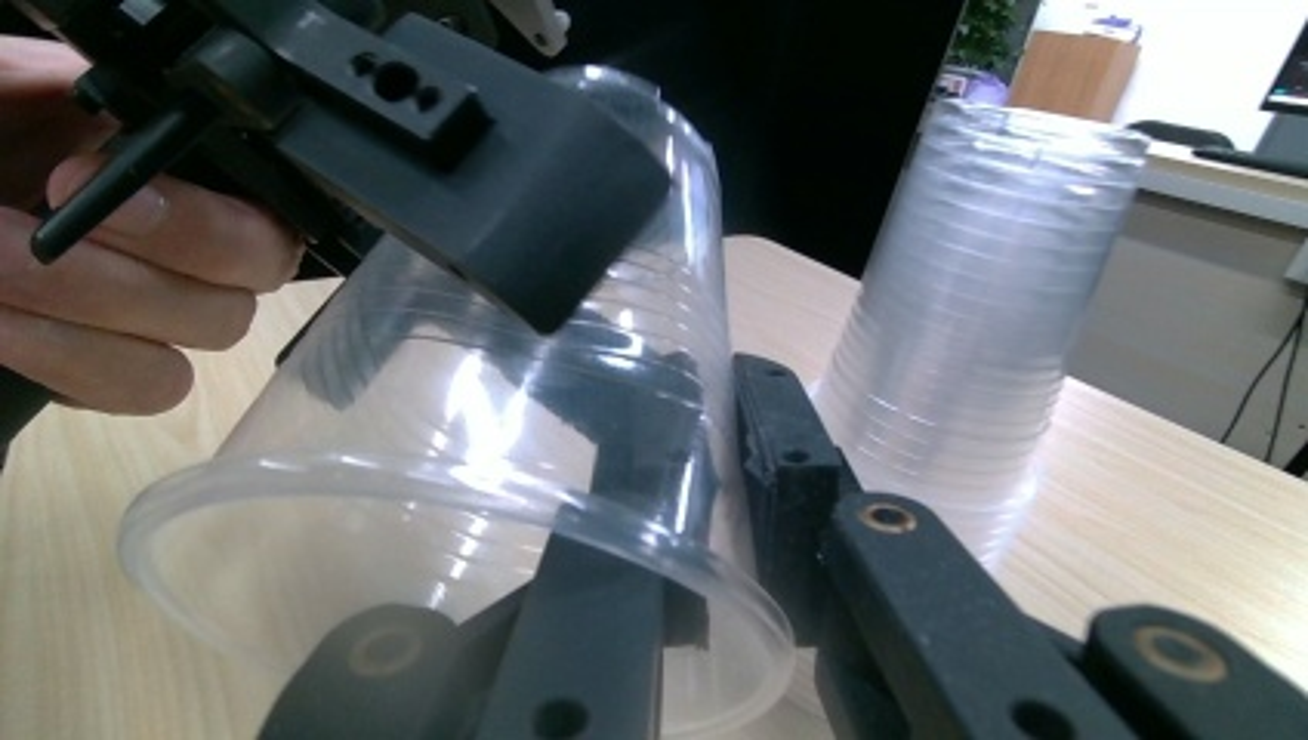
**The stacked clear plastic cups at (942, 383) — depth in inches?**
6.8

